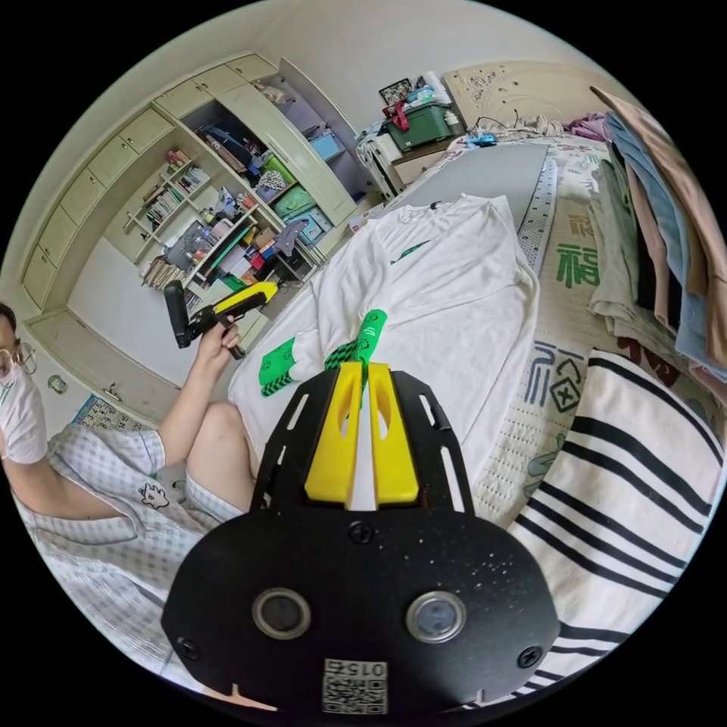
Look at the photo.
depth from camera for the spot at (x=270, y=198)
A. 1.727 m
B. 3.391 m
A

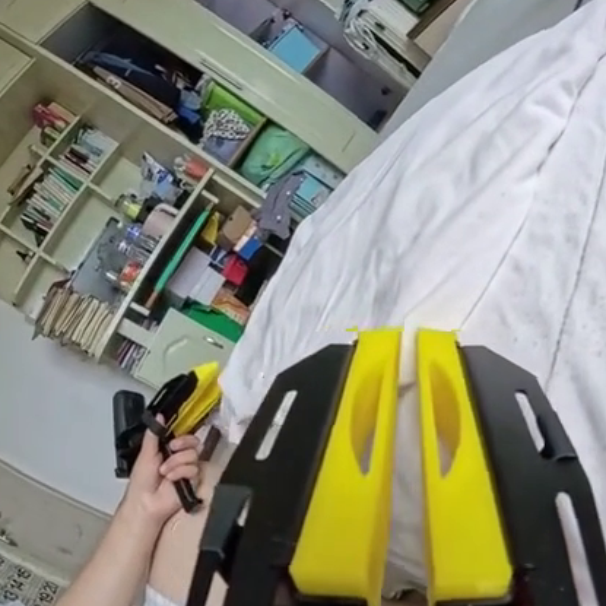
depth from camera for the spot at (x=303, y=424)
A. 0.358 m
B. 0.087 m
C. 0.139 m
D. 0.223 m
B

